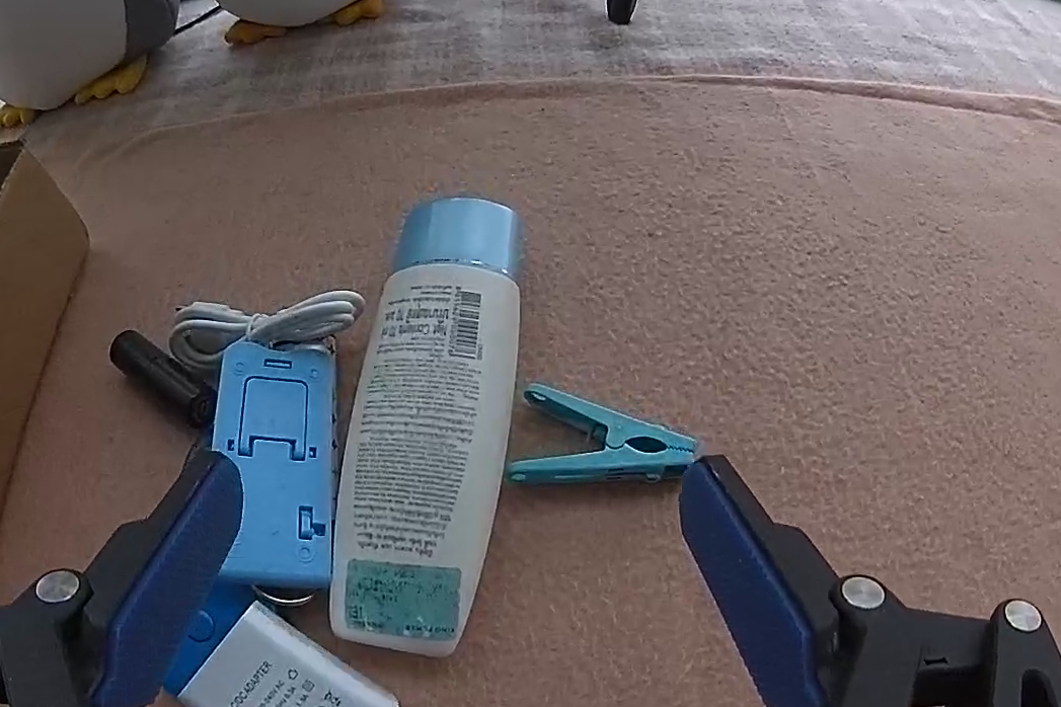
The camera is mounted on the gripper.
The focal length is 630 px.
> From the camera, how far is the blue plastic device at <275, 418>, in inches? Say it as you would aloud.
seven inches
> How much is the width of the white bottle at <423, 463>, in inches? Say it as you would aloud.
two inches
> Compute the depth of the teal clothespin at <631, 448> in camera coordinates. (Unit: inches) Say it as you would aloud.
seven inches
